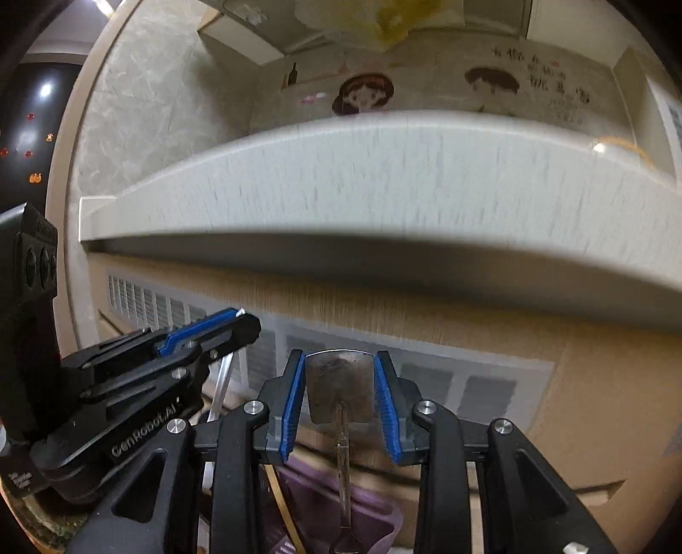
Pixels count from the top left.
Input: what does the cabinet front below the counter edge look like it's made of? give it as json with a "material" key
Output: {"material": "wood"}
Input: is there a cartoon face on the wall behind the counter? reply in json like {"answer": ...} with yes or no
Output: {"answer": "yes"}
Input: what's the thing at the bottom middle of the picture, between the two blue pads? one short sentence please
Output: it's a small metal spatula held upside down by the gripper.
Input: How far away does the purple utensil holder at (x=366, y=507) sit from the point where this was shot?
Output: Its depth is about 13.2 cm.
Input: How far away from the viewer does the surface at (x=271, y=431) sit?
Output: The depth is 6.8 cm.
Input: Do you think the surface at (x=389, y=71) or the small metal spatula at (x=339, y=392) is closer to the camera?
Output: the small metal spatula at (x=339, y=392)
